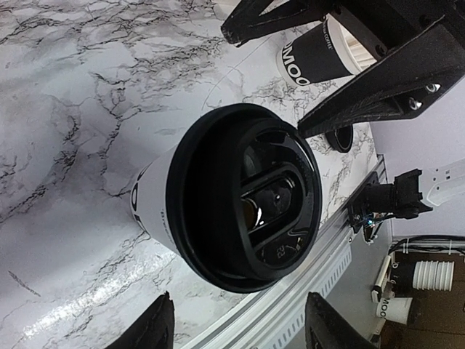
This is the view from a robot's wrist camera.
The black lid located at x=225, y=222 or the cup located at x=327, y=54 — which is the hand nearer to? Checking the black lid located at x=225, y=222 against the cup located at x=327, y=54, the one nearer my gripper is the black lid.
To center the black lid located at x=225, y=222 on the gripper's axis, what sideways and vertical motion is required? The sideways and vertical offset from the gripper's axis to the black lid located at x=225, y=222 is 0.5 cm left and 4.0 cm up.
